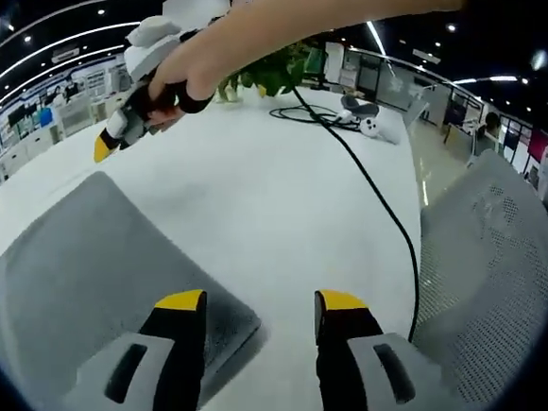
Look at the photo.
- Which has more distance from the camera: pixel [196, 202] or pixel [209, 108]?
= pixel [209, 108]
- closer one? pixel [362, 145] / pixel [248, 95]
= pixel [362, 145]
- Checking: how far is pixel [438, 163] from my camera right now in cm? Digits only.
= 263.4
